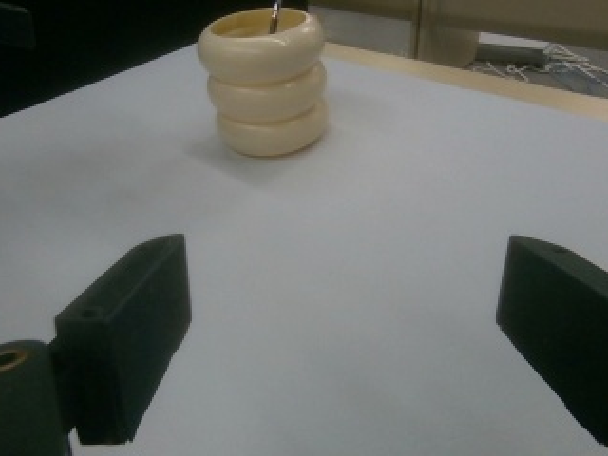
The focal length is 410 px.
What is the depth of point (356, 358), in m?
0.210
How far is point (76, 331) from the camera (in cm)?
6.5
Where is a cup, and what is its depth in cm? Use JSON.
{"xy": [265, 69], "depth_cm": 30.4}
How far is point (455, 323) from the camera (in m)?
0.220
